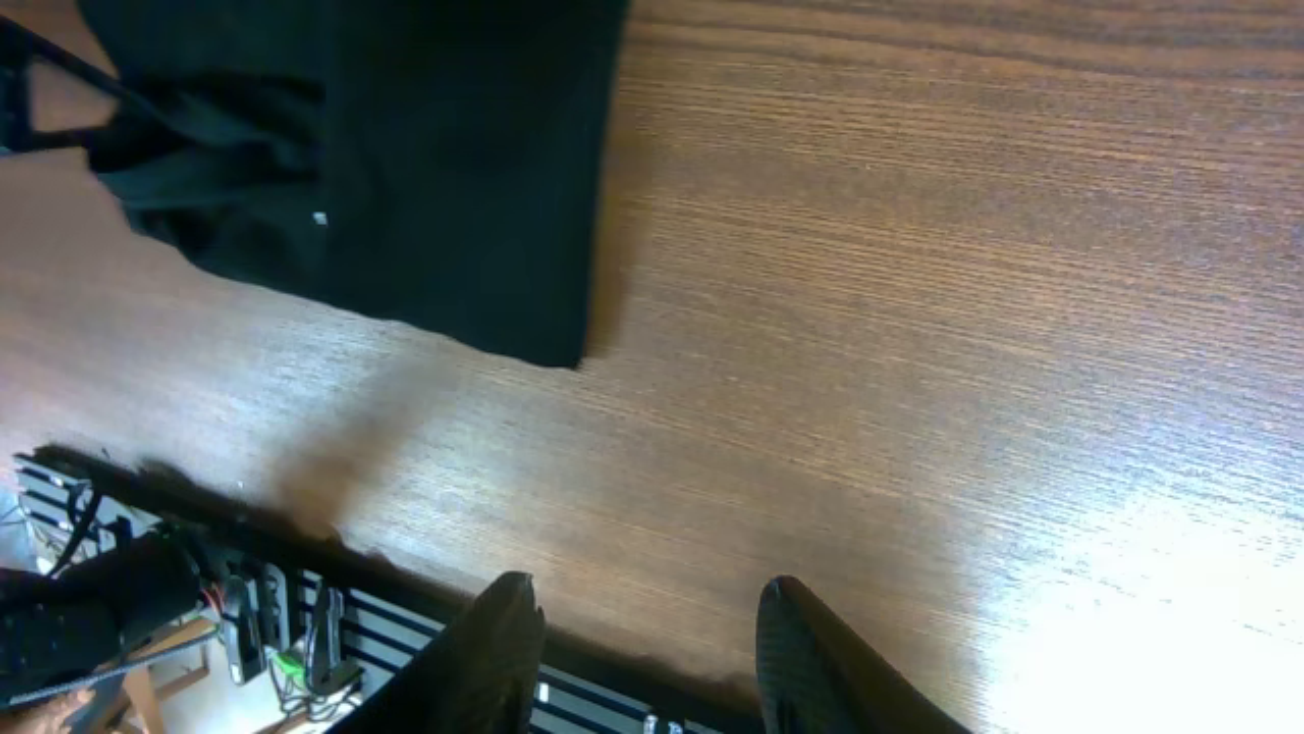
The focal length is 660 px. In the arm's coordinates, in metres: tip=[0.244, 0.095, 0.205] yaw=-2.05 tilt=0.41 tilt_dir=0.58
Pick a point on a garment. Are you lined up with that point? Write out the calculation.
Garment: at (351, 149)
Going straight down, the gripper lands at: (821, 339)
Gap right in the picture ~ -0.241 m
Gap up in the picture ~ 0.086 m
Picture right, in the arm's axes = (cos(yaw), sin(yaw)) = (cos(-2.05), sin(-2.05)) = (-0.461, -0.887)
Picture up, in the arm's axes = (-sin(yaw), cos(yaw)) = (0.887, -0.461)
Move = gap right * picture right + gap up * picture up = -0.241 * (-0.461, -0.887) + 0.086 * (0.887, -0.461) = (0.187, 0.174) m
Goal = tip + move = (0.244, 0.095) + (0.187, 0.174) = (0.431, 0.269) m
Distance to move = sqrt(0.187**2 + 0.174**2) = 0.255 m
Lined up (within 0.02 m)? 0.255 >= 0.02, so no
